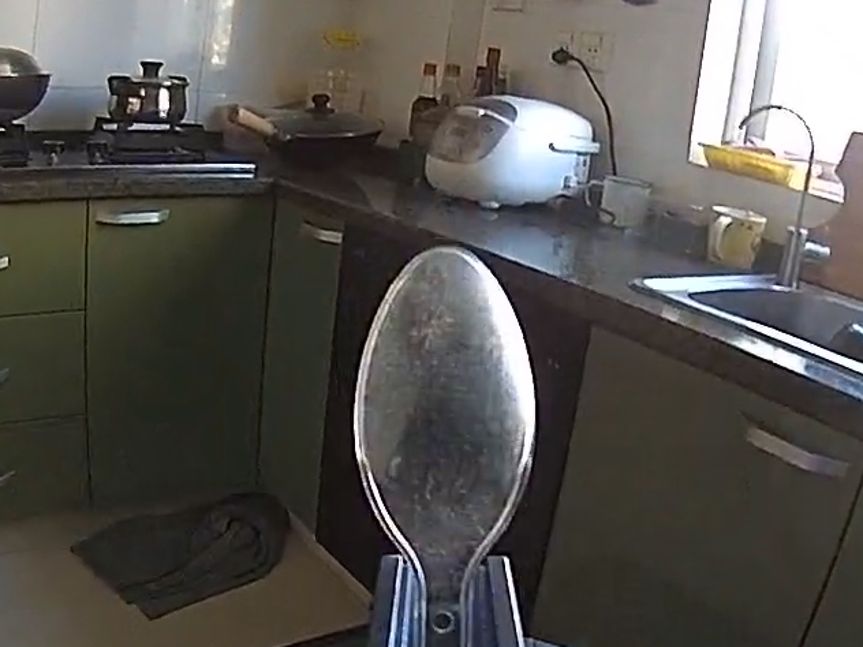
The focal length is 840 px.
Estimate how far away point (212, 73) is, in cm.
200.2
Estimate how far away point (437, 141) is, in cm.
158.1
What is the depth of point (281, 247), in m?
1.664
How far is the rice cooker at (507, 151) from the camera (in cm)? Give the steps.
Actual size ≈ 30.3 cm
Edges: (435, 133), (587, 171)
Size in the image = sqrt((587 - 435)^2 + (171 - 133)^2) = 157 px
Depth = focal length * actual size / size in the image = 840 * 30.3 / 157 = 162.1 cm
